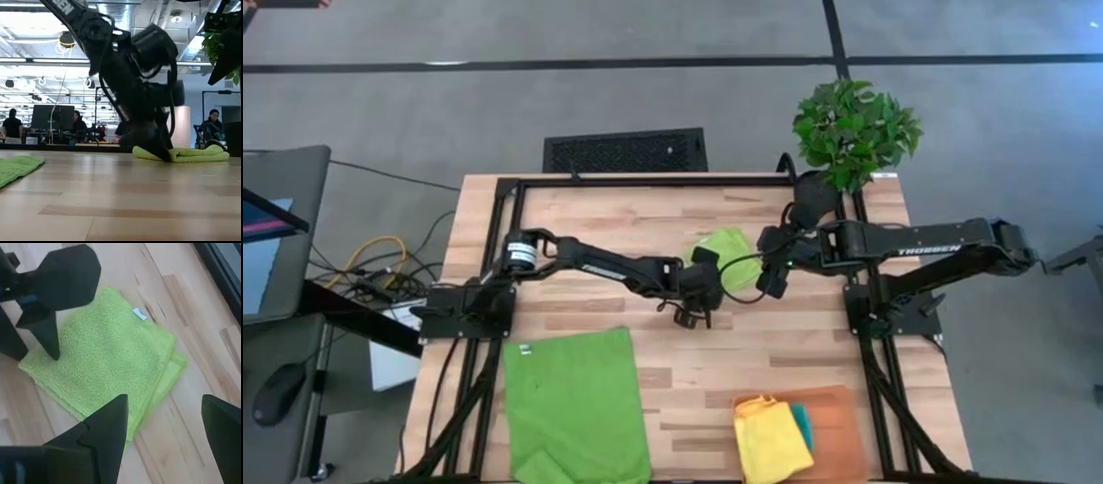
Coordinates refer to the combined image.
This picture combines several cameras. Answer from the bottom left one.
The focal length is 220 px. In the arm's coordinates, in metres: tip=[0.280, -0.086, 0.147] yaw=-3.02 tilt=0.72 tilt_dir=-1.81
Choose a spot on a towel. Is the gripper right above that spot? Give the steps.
Towel: at (105, 353)
Where the gripper would land: (111, 419)
Offset right in the image ≈ -0.013 m
Offset up in the image ≈ 0.084 m
Image right, in the arm's axes = (cos(yaw), sin(yaw)) = (cos(-3.02), sin(-3.02)) = (-0.993, -0.121)
Image up, in the arm's axes = (-sin(yaw), cos(yaw)) = (0.121, -0.993)
Move = offset right × image right + offset up × image up = -0.013 × (-0.993, -0.121) + 0.084 × (0.121, -0.993) = (0.023, -0.082) m
New position = tip + move = (0.280, -0.086) + (0.023, -0.082) = (0.303, -0.168) m
Length of the move = √(0.023² + (-0.082)²) = 0.085 m
Lined up (within 0.02 m)? 0.085 ≥ 0.02, so no
